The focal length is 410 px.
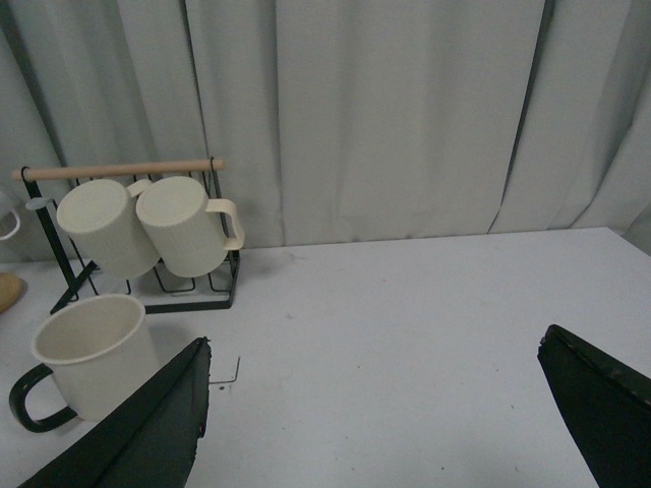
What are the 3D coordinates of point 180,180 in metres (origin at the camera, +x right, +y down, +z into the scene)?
(-0.160, -0.076, 0.445)

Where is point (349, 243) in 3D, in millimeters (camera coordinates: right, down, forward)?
(38, -9, 655)

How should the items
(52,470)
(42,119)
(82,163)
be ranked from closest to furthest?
(52,470) < (42,119) < (82,163)

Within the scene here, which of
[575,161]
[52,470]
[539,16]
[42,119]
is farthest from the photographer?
[575,161]

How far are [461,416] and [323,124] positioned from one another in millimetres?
373

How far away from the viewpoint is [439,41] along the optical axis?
0.478 meters

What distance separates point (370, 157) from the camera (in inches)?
22.02

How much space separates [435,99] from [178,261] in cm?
37.7

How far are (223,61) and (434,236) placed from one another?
0.406 m

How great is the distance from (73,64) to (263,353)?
39.5 cm

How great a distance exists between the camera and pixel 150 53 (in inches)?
17.96

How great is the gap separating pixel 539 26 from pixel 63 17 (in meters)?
0.538

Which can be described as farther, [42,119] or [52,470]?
[42,119]

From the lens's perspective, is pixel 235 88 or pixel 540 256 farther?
pixel 540 256

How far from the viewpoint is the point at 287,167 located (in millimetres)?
557

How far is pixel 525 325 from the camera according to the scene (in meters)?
0.484

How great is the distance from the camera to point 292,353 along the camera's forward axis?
1.487 ft

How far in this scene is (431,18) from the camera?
464 millimetres

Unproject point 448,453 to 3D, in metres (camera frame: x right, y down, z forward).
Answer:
(0.105, 0.177, 0.346)

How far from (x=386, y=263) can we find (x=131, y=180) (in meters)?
0.367

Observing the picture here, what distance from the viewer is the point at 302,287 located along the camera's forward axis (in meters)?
0.558

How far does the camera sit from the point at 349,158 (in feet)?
1.829

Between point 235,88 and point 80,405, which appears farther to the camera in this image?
point 235,88
